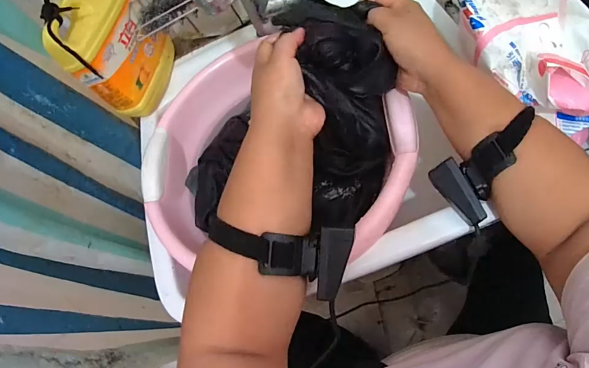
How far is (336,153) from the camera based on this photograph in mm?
420

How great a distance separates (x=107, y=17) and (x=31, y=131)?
176 millimetres

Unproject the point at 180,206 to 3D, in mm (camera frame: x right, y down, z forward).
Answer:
(-154, 29, 493)

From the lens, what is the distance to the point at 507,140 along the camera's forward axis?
29.4cm

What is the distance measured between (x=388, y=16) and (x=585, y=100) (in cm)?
22.1

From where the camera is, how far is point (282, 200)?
327mm

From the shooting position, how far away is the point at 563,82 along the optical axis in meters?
0.296

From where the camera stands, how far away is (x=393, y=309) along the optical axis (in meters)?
1.123

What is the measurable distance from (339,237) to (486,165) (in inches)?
5.95

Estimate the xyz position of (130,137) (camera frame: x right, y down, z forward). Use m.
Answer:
(-0.252, -0.071, 0.538)

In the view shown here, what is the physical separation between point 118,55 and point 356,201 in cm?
37.0

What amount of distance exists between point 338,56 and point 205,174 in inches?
9.74

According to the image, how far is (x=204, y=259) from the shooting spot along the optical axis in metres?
0.324

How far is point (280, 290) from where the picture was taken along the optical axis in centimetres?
32.1

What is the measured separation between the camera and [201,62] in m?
0.564

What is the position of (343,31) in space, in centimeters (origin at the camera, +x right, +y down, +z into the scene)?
(4.7, -15.2, 35.0)

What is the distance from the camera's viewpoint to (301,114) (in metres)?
0.344

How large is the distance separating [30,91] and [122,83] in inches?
5.57
